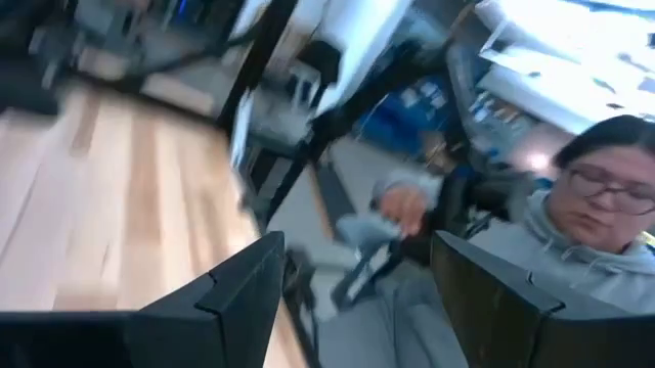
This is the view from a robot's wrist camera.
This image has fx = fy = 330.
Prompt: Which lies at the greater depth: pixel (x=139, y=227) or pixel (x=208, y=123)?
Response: pixel (x=208, y=123)

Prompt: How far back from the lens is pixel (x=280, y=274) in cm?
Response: around 9.9 centimeters

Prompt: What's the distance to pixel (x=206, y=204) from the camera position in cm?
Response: around 50.8 centimeters

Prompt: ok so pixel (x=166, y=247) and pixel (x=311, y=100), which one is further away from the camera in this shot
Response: pixel (x=311, y=100)

